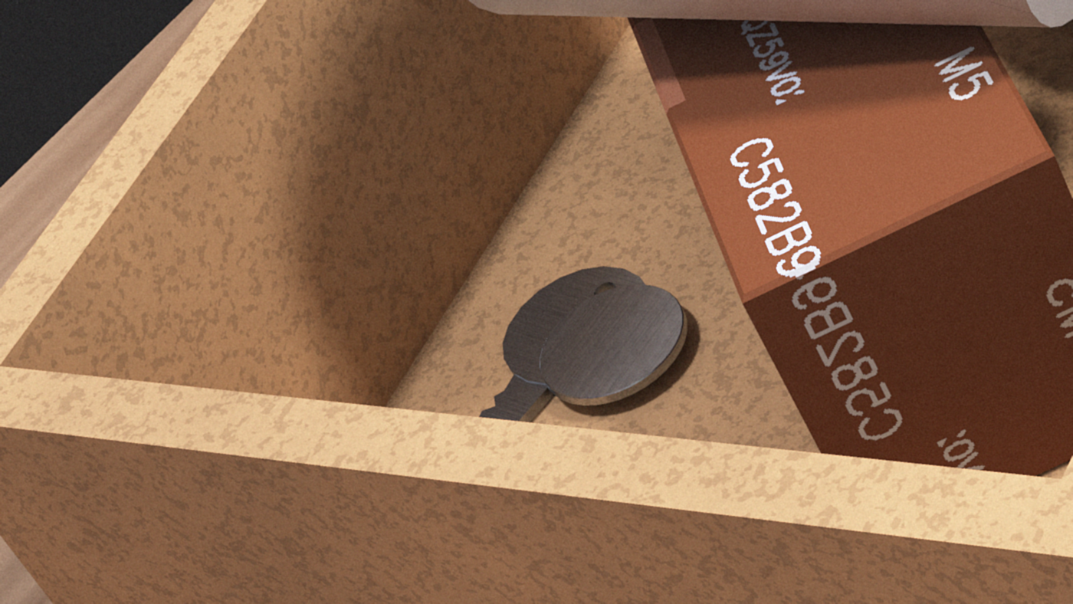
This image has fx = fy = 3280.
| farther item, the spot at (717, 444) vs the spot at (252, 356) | the spot at (252, 356) |
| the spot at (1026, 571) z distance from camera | 382 mm |
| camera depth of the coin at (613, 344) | 543 mm |
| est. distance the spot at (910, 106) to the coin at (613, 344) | 89 mm |
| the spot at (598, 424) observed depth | 538 mm |
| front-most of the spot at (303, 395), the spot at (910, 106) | the spot at (910, 106) |
